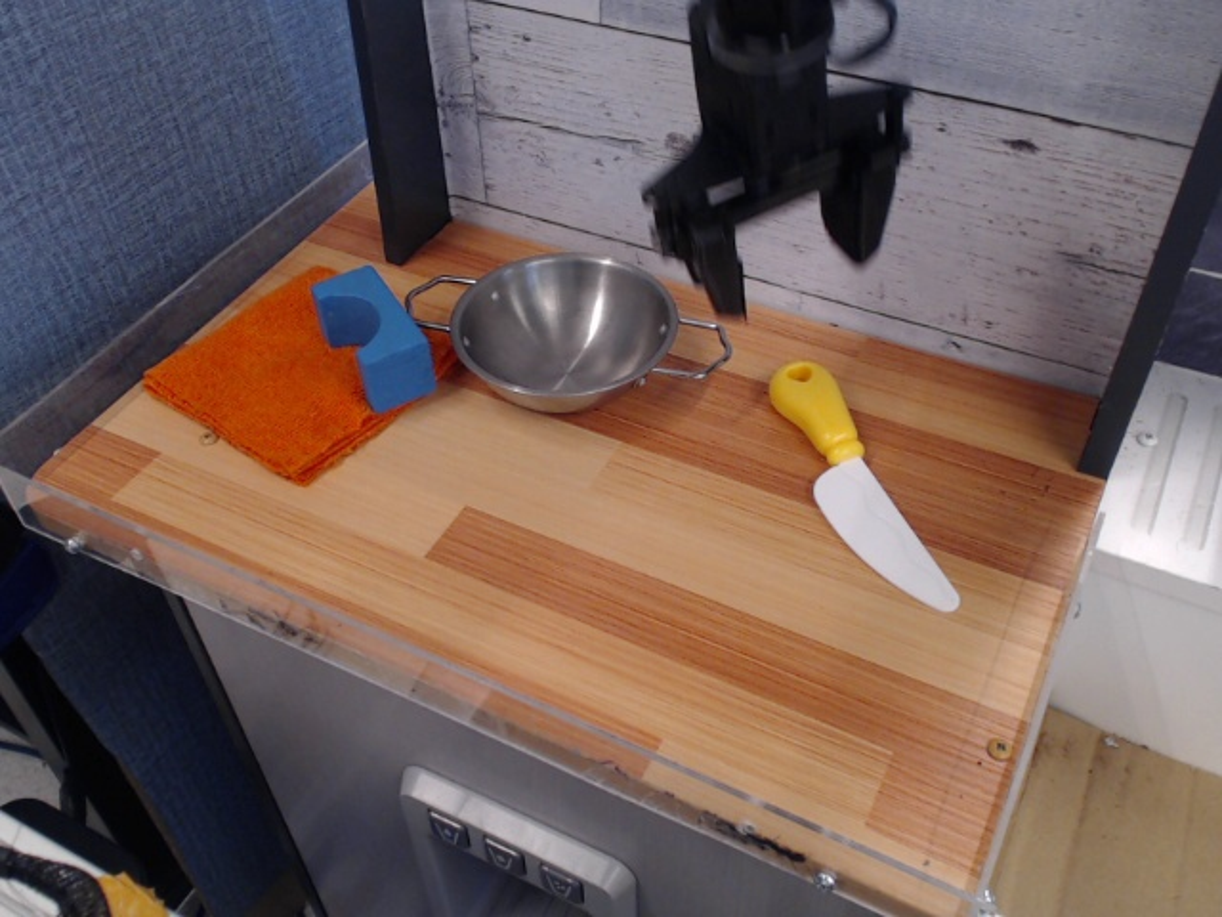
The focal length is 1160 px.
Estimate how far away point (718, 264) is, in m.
0.418
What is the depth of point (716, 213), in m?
0.417
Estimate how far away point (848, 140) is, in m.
0.426
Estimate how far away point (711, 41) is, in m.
0.373
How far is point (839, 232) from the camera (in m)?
0.460
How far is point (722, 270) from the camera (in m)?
0.421
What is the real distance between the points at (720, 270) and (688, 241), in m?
0.016
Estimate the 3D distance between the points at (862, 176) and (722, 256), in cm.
5.9
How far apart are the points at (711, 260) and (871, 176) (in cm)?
6.6
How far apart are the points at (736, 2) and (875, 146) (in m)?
0.087
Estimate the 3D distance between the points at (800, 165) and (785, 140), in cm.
1.2
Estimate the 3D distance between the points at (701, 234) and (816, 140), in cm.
5.0
